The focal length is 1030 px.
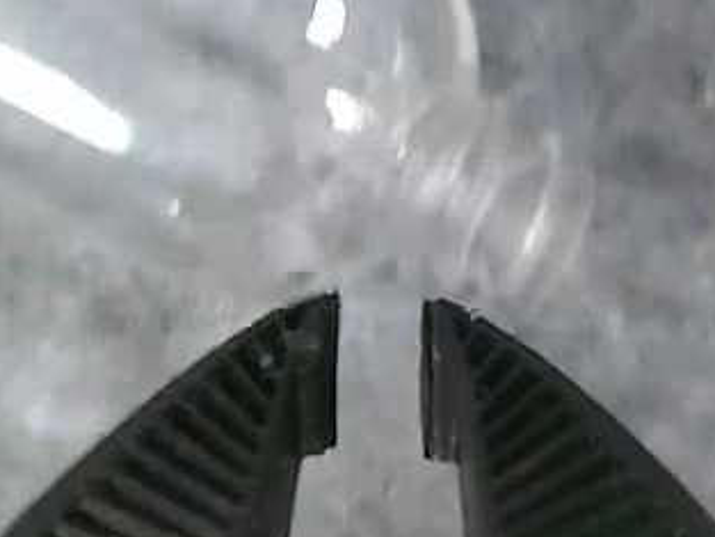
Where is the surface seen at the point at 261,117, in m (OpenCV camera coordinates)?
(-0.012, -0.019, 0.128)

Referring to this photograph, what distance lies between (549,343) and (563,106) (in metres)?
0.04

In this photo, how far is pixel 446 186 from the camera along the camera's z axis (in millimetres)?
131

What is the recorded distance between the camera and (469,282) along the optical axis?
138mm

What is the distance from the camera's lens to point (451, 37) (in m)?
0.12

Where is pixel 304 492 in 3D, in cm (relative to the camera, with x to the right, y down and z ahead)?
(-0.8, 3.4, 16.3)

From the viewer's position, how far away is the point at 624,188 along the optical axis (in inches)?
5.03

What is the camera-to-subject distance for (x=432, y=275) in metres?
0.14

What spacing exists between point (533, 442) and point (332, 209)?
44 mm

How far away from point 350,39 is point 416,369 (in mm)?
50

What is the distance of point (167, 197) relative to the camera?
13.6cm

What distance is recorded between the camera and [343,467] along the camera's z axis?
0.523 ft

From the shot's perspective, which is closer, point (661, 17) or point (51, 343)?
point (661, 17)

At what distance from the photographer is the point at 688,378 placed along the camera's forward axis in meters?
0.14

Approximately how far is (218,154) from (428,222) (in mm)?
28

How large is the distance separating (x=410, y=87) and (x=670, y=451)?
0.224ft

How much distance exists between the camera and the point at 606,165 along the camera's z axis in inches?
4.98

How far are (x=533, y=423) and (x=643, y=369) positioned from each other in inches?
1.63

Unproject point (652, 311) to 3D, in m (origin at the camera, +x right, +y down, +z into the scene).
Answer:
(0.040, 0.006, 0.138)
